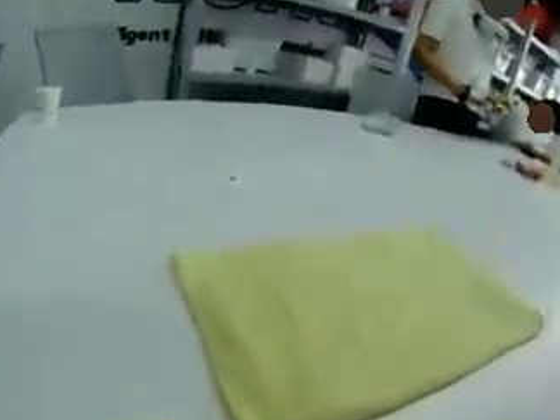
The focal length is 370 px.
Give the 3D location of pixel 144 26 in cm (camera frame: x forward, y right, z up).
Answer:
(221.9, -97.0, 129.9)

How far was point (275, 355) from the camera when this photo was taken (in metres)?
0.267

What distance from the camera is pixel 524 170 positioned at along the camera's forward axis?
1.165 m

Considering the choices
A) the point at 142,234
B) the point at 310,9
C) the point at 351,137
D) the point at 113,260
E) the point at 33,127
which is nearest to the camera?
the point at 113,260

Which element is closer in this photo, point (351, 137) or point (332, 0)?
point (351, 137)

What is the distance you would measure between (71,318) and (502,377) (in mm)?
389

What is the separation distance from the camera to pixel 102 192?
46.9 centimetres

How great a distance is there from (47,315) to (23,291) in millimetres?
49

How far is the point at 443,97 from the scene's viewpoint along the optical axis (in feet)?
4.796

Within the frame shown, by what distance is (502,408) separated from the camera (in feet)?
0.769

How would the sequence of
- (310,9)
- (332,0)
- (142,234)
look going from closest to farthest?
(142,234), (332,0), (310,9)

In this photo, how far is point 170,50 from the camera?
2381 mm

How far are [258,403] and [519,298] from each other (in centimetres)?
36.7

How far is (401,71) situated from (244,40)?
3.771ft

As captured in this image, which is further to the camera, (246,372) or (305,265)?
(305,265)

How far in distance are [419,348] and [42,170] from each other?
599 mm

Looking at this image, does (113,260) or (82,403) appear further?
(113,260)

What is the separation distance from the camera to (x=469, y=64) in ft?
4.531

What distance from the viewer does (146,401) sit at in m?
0.213

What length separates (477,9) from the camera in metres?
1.321

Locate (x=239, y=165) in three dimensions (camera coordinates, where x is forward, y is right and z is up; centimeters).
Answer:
(61.9, -6.9, 7.7)

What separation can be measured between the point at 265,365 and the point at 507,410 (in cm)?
21.1

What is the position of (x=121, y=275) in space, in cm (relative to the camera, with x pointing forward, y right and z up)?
(32.6, -15.3, -5.7)
